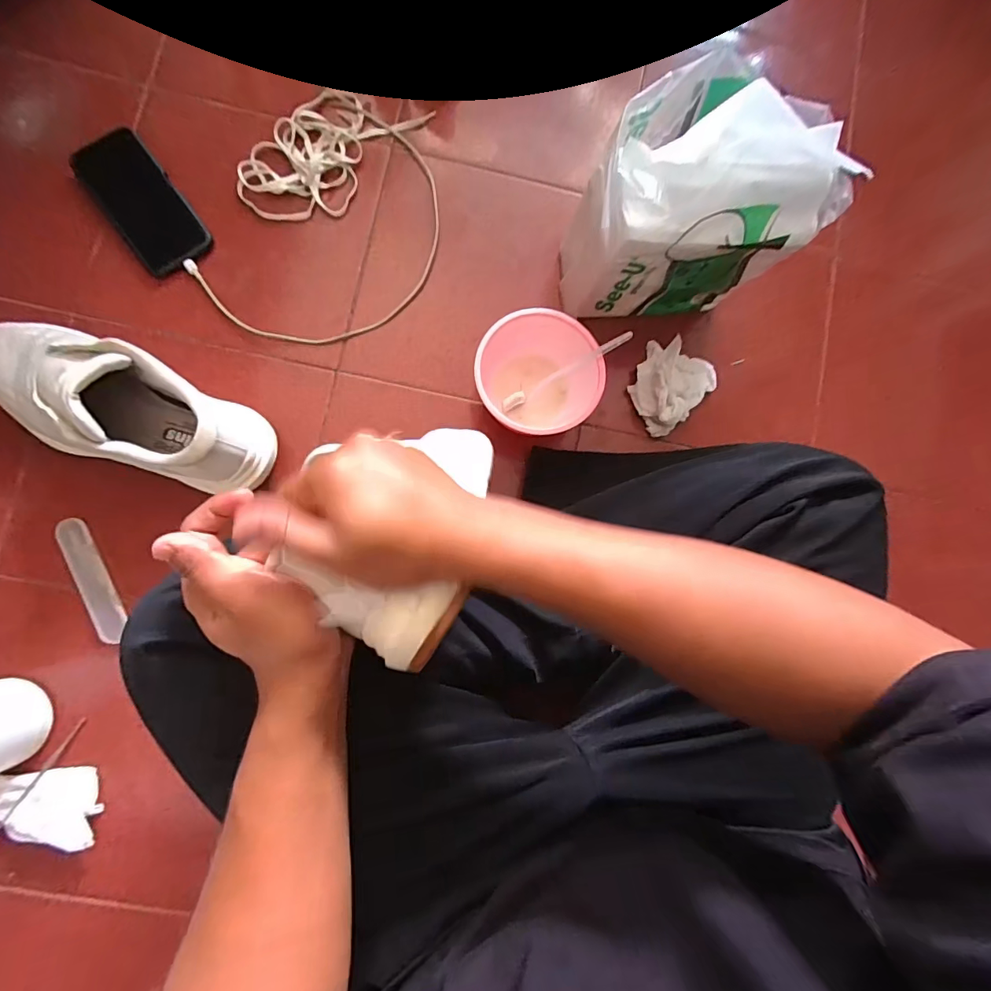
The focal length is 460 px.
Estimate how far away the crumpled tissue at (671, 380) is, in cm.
56.4
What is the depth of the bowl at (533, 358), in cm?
52.8
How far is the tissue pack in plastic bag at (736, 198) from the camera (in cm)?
47.8
